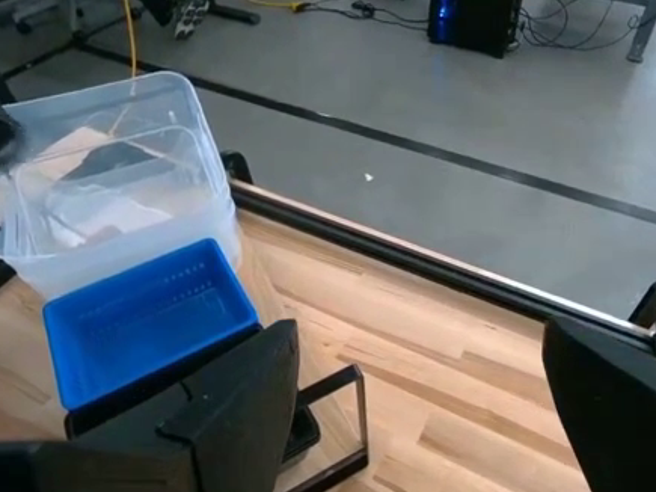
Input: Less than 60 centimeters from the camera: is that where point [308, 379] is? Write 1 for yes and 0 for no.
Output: 1
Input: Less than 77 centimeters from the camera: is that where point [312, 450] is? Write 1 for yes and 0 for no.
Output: 1
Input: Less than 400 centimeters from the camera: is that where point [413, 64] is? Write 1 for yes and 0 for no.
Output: 1
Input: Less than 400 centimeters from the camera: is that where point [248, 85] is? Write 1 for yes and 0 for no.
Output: 1
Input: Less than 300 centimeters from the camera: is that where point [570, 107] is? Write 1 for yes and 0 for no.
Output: 1
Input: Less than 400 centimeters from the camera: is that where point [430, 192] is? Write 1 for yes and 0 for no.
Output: 1
